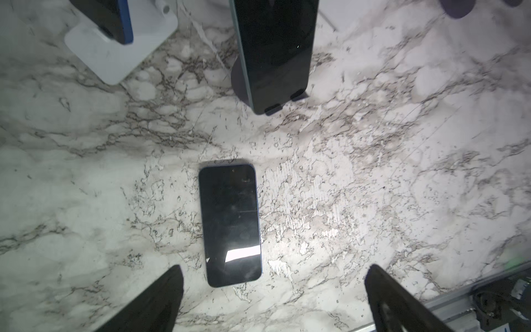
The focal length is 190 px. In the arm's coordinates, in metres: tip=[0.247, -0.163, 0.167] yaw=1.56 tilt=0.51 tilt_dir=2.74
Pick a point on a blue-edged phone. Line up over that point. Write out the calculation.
Blue-edged phone: at (107, 13)
Going straight down, the gripper lands at: (246, 213)
Gap right in the picture: about -0.118 m
Gap up in the picture: about 0.172 m
Picture right, in the arm's axes = (cos(yaw), sin(yaw)) = (cos(1.56), sin(1.56)) = (0.011, 1.000)
Picture up, in the arm's axes = (-sin(yaw), cos(yaw)) = (-1.000, 0.011)
Move = gap right * picture right + gap up * picture up = -0.118 * (0.011, 1.000) + 0.172 * (-1.000, 0.011) = (-0.173, -0.116) m
New position = tip + move = (0.247, -0.163) + (-0.173, -0.116) = (0.074, -0.279) m
Length of the move = sqrt((-0.173)^2 + (-0.116)^2) = 0.208 m
Lined up before the move (within 0.02 m)? 0.208 >= 0.02, so no
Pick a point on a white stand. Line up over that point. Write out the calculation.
White stand: at (111, 59)
Going straight down, the gripper lands at: (246, 213)
Gap right in the picture: about -0.152 m
Gap up in the picture: about 0.170 m
Picture right, in the arm's axes = (cos(yaw), sin(yaw)) = (cos(1.56), sin(1.56)) = (0.011, 1.000)
Picture up, in the arm's axes = (-sin(yaw), cos(yaw)) = (-1.000, 0.011)
Move = gap right * picture right + gap up * picture up = -0.152 * (0.011, 1.000) + 0.170 * (-1.000, 0.011) = (-0.172, -0.150) m
New position = tip + move = (0.247, -0.163) + (-0.172, -0.150) = (0.075, -0.313) m
Length of the move = sqrt((-0.172)^2 + (-0.150)^2) = 0.228 m
Lined up before the move (within 0.02 m)? 0.228 >= 0.02, so no
